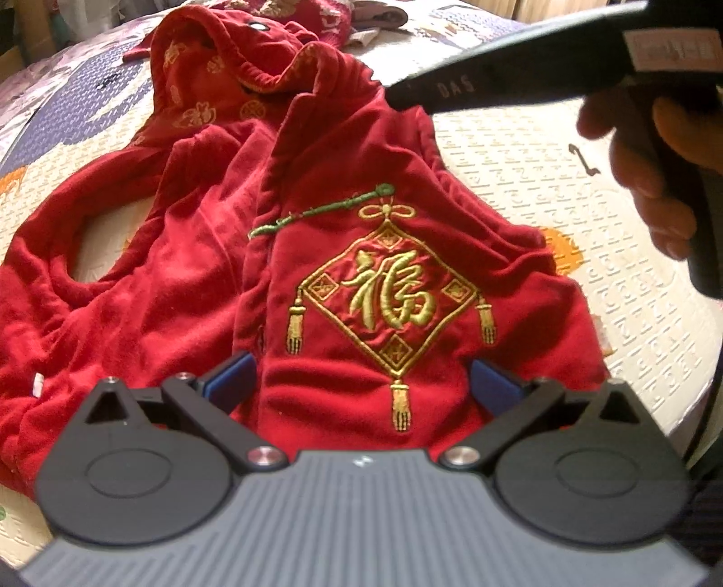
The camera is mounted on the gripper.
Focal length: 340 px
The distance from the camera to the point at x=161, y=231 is 19 cm.
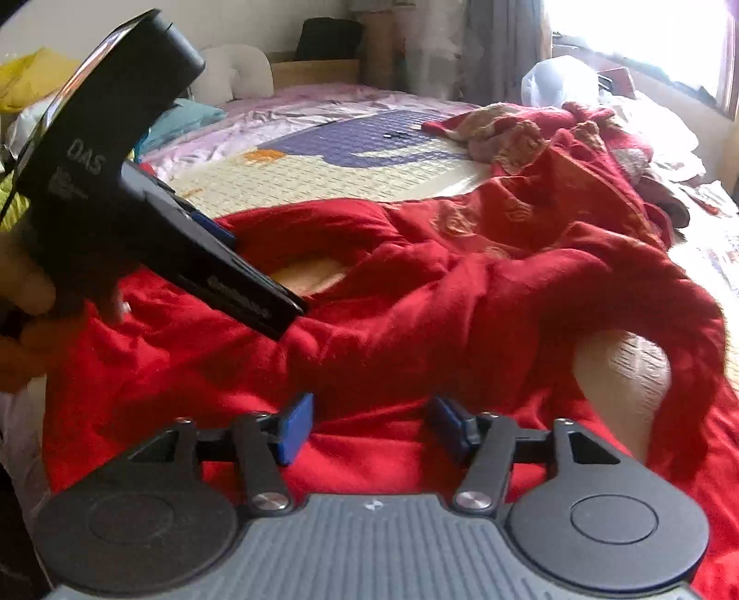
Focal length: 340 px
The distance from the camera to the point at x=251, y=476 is 6 cm.
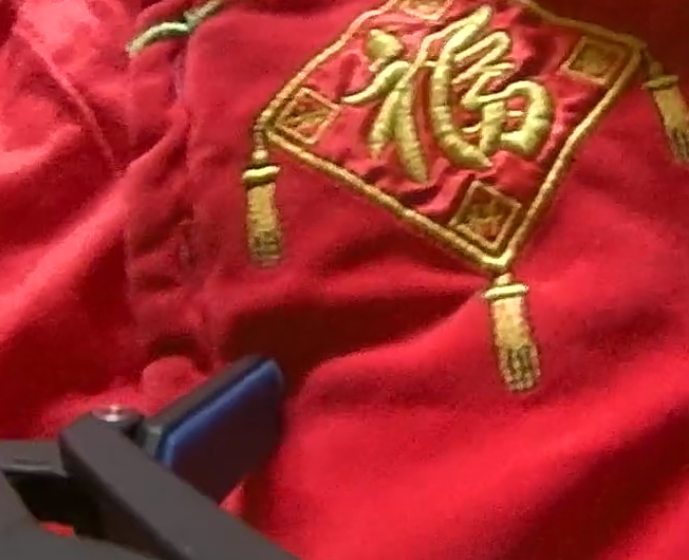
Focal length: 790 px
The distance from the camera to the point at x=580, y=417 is 14 cm.
